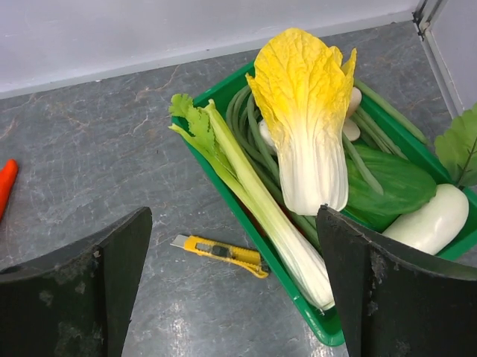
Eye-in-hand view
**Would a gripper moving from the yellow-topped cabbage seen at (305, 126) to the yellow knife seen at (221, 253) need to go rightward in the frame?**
no

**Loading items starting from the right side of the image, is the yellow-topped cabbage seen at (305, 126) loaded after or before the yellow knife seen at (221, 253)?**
before

